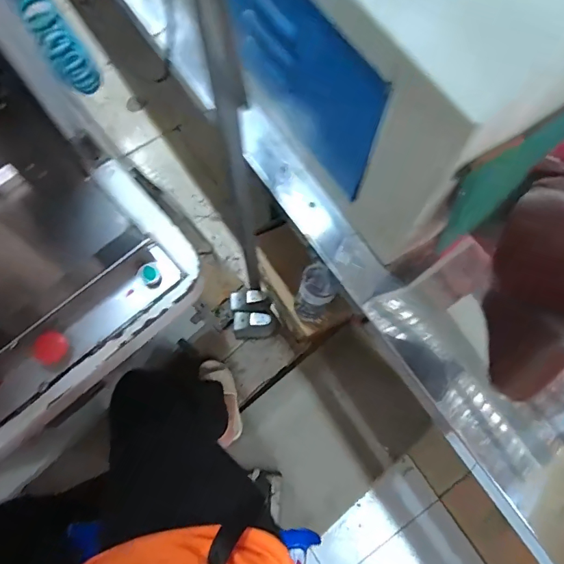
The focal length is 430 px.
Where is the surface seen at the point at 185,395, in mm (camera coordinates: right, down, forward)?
(-186, 221, 834)

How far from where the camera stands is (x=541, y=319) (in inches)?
15.55

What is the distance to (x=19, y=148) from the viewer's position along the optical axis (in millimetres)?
582

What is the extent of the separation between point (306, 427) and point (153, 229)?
93.6 centimetres

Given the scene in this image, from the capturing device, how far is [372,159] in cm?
56.6

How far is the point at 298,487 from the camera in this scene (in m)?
1.273

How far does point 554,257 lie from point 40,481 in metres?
1.218

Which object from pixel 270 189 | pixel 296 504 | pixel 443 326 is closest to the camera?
pixel 270 189

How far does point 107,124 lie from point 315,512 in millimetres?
1589

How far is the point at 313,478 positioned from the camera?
1.283 m

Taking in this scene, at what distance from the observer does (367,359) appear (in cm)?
130.5

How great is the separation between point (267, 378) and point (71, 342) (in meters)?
0.844

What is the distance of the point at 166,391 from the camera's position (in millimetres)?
815

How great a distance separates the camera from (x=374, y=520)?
126.0 cm

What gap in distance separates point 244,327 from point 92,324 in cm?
75.3

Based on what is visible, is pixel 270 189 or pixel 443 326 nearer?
pixel 270 189

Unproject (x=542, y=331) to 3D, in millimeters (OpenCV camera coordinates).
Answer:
(243, 46, 402)

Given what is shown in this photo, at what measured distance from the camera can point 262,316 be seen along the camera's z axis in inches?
50.16

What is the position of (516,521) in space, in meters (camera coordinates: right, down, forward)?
(0.336, 0.342, 0.617)

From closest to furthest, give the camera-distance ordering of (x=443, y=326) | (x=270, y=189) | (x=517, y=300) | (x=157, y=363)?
(x=517, y=300)
(x=270, y=189)
(x=157, y=363)
(x=443, y=326)

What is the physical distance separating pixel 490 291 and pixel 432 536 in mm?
1111

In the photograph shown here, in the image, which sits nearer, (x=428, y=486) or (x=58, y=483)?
(x=58, y=483)

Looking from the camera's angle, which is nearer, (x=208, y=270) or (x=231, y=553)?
(x=231, y=553)
